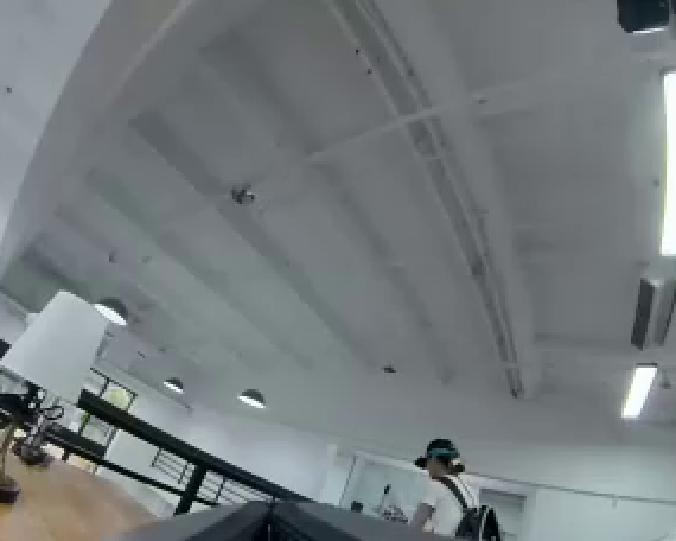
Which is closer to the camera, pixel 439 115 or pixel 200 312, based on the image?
pixel 439 115

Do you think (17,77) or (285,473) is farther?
(285,473)

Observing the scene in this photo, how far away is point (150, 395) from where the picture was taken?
18.902 ft

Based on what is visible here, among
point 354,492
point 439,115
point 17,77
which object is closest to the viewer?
point 439,115

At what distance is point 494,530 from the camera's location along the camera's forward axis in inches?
52.12

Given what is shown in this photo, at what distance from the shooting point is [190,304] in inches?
222.60

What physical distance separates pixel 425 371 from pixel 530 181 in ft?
11.297

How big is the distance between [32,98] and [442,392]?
22.402 ft

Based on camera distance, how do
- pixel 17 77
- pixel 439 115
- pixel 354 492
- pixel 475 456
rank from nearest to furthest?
pixel 439 115 → pixel 17 77 → pixel 475 456 → pixel 354 492

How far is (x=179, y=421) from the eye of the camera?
576.9 cm

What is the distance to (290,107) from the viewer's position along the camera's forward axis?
2810mm

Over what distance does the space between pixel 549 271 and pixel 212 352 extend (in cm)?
566.3

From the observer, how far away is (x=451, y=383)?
18.023 feet

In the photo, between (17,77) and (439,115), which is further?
(17,77)

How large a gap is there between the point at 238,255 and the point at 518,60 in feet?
11.708

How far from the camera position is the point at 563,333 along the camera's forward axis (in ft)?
12.398

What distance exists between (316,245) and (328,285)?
698mm

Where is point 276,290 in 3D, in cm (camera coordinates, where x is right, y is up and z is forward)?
(-83.1, -26.7, 484.1)

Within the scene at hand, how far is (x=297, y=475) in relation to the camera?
18.213 ft

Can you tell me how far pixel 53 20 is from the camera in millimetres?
2358

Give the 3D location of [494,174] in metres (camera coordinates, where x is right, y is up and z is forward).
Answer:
(1.182, 0.732, 2.715)

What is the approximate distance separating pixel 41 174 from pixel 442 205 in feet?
10.151

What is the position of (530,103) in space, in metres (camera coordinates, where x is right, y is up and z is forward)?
(1.247, 1.080, 2.216)
